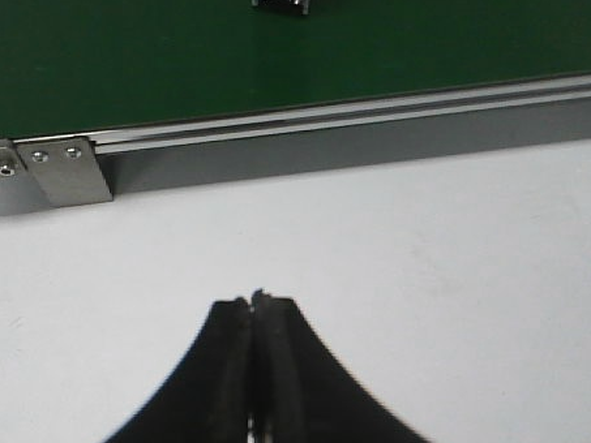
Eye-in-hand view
Query: is the surface at 249,123 behind the surface at 560,262 depth-wise
(Y/N)
Result: N
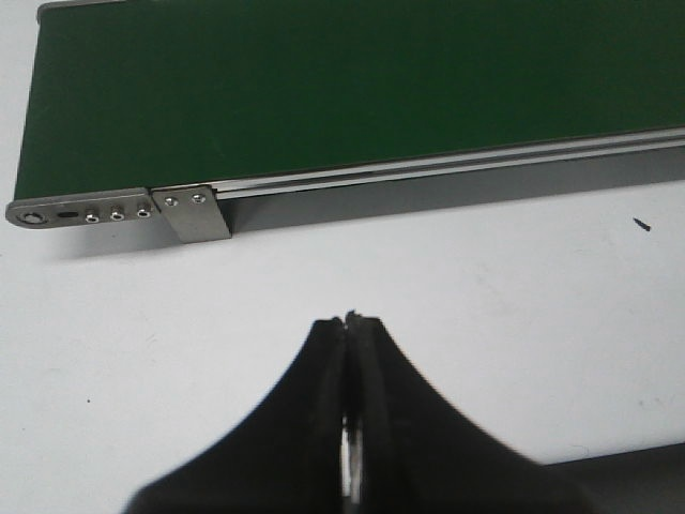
Query: is the surface at 395,223 behind the surface at 88,220 depth-wise
(Y/N)
Result: Y
